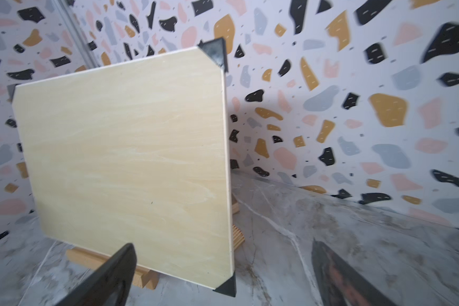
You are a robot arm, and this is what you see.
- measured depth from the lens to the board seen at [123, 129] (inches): 10
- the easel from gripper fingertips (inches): 11
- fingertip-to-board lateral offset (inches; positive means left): 6
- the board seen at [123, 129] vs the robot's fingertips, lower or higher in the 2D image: higher
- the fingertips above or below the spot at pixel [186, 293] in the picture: above
